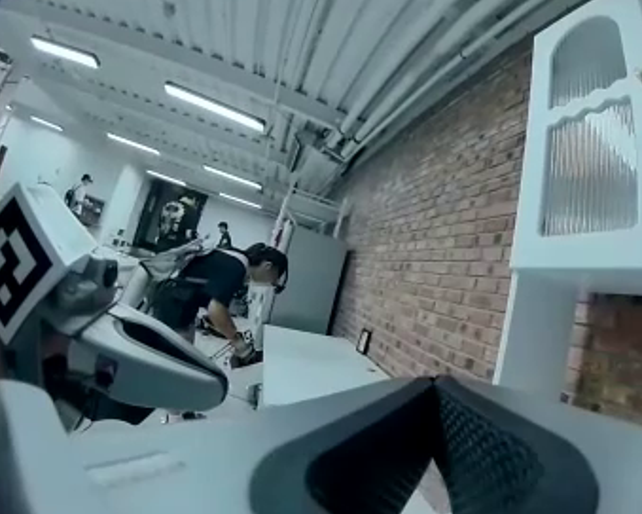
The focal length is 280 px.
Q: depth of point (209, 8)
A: 79.4 in
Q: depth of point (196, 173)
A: 205.6 in
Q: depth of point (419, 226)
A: 58.1 in
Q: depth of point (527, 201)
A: 16.7 in
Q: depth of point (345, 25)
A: 69.3 in
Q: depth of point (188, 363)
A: 8.0 in
